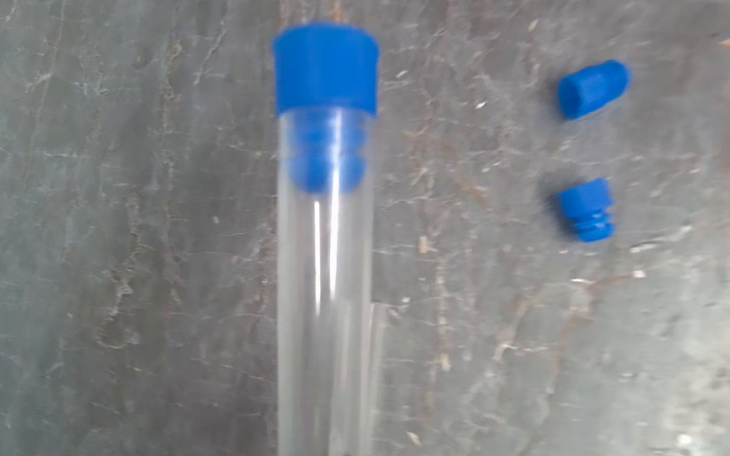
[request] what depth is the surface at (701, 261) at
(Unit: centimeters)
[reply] Approximately 15.9 cm.
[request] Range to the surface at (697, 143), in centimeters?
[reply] Estimated at 16.5 cm.
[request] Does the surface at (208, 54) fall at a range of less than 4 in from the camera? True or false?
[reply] False
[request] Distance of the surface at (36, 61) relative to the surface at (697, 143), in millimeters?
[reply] About 341 mm, straight-line.
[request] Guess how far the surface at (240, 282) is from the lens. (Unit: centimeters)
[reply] About 18.9 cm.
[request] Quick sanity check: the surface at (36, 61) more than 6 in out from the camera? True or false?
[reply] True
